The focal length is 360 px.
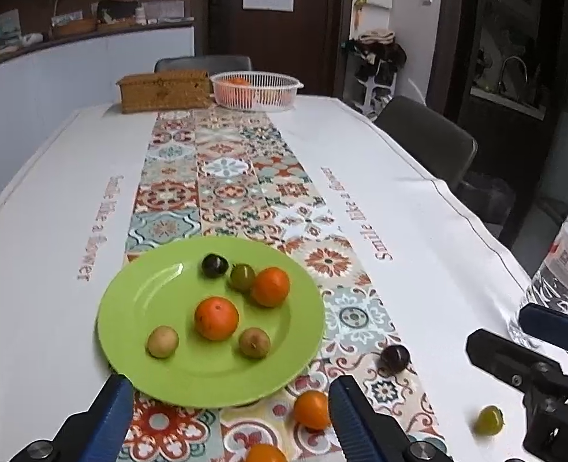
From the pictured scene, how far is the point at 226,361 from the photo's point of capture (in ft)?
0.97

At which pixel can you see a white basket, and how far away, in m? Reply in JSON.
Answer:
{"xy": [256, 90], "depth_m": 0.930}

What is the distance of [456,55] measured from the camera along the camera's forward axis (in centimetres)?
163.4

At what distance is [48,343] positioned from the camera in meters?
0.28

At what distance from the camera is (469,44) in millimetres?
1573

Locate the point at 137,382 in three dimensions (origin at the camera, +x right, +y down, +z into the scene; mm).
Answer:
(-117, 121, 249)

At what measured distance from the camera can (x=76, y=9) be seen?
154.8cm

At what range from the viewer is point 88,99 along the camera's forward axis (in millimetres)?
1664

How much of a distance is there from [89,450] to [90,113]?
3.649 ft

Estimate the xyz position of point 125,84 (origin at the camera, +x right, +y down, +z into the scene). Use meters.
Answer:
(-0.423, -0.433, 0.873)

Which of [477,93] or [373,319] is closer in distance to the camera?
[373,319]

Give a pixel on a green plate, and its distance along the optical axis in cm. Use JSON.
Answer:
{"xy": [143, 359], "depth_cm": 27.5}

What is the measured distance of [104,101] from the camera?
5.582 feet

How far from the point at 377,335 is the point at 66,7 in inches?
90.90

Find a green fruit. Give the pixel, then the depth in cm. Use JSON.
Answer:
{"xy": [489, 420], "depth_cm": 25.1}

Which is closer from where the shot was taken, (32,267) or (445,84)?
(32,267)

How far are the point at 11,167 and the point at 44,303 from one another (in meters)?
1.38

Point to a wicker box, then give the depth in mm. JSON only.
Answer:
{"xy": [164, 90], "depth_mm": 908}

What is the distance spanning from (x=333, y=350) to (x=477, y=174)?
2226mm

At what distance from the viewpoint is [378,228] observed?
51.4 cm

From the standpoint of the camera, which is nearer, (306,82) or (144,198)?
(144,198)

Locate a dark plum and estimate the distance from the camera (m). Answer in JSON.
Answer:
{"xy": [395, 357], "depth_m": 0.303}
